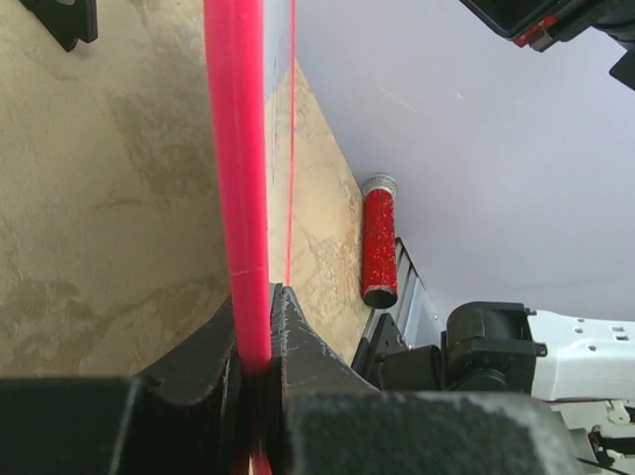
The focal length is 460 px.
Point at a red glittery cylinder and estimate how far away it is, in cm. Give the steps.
Location: (380, 190)
Edge pixels: (364, 241), (394, 241)
Apparent size = 394 - 364 = 30 px
Real size ≈ 3.8 cm
Depth = focal length · real size / apparent size = 460 · 3.8 / 30 = 58.3 cm
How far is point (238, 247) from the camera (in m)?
0.073
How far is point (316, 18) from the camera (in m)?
0.619
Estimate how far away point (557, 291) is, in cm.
66.9
